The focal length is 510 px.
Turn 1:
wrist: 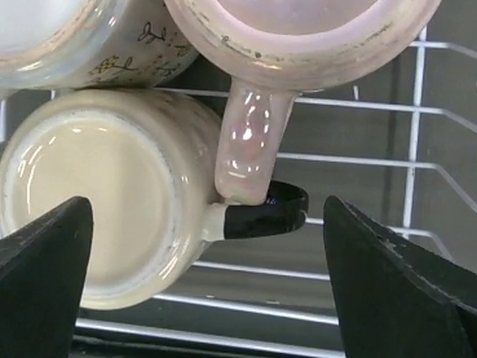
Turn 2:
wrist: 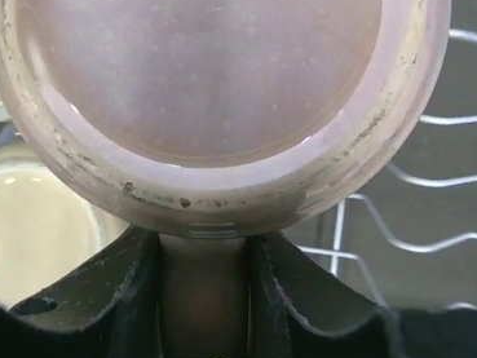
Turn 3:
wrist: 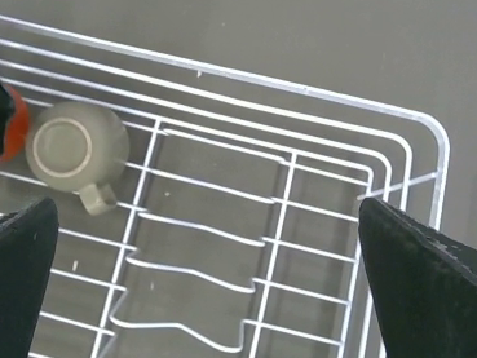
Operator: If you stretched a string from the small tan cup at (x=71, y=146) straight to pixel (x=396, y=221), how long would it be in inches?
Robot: Around 10.0 in
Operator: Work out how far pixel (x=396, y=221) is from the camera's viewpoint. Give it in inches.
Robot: Around 4.9 in
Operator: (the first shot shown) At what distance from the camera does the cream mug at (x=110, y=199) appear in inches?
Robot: Around 7.2 in
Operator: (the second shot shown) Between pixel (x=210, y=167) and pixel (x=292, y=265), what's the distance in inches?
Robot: Around 1.0 in
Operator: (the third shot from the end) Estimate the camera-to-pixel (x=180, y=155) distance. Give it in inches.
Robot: Around 7.1 in
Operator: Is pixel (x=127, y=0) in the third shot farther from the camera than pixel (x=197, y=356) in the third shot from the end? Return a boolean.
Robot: True
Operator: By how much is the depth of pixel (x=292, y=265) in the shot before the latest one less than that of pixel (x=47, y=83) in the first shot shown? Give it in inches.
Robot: 2.5 in
